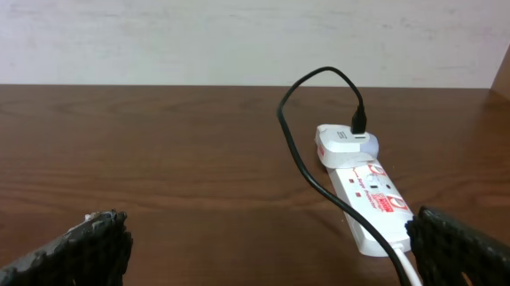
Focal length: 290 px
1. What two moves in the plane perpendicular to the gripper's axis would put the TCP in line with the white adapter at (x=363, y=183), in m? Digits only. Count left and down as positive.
-0.110, 0.112
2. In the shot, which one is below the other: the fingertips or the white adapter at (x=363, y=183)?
the fingertips
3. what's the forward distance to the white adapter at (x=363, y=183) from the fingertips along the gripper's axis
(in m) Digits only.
0.194
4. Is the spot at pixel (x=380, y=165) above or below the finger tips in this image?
above
